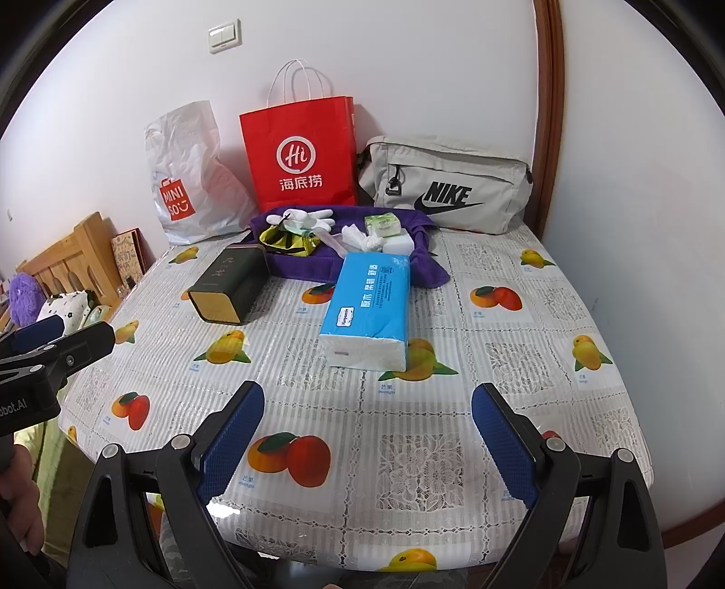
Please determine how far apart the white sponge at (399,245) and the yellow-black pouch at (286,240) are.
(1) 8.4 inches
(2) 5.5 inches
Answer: (1)
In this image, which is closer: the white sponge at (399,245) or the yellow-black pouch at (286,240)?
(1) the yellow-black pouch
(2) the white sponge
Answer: (2)
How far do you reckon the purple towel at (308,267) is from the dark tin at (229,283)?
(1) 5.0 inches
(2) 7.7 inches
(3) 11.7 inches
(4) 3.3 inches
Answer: (1)
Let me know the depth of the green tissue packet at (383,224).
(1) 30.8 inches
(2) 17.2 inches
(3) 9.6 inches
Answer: (2)
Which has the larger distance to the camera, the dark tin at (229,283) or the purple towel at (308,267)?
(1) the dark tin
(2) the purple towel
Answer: (2)
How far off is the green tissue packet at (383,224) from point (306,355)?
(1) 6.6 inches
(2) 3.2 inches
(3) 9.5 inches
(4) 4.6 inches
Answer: (3)
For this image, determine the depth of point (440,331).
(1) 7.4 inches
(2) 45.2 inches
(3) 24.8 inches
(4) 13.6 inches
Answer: (4)
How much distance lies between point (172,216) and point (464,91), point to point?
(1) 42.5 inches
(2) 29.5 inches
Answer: (2)
